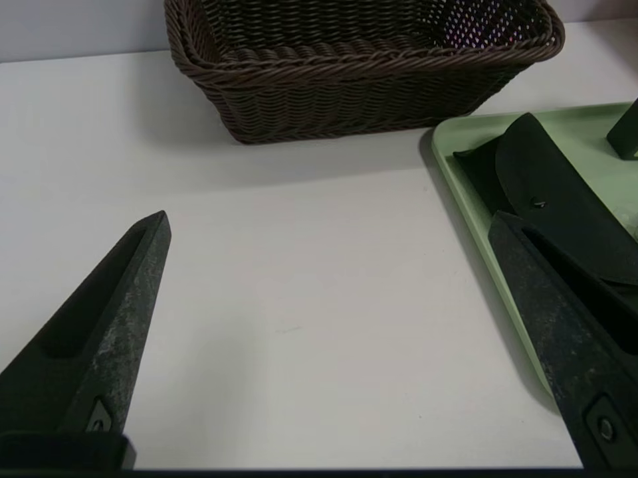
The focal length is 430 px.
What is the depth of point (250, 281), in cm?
30.7
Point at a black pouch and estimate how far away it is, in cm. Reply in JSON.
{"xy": [530, 184], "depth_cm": 32.0}
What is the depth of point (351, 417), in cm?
25.8
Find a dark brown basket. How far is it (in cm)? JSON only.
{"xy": [311, 68], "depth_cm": 28.7}
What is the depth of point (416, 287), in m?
0.31
